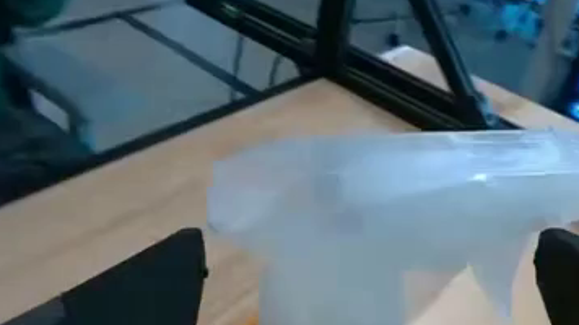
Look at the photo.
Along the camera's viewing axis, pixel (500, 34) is 123.1 in out.
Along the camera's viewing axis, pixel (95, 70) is 35.8 in out.
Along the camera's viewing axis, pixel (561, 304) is 3.6 in out.
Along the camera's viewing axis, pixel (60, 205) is 17.5 in out.
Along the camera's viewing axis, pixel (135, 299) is 3.1 in out.
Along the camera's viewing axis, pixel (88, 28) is 109.4 in out.
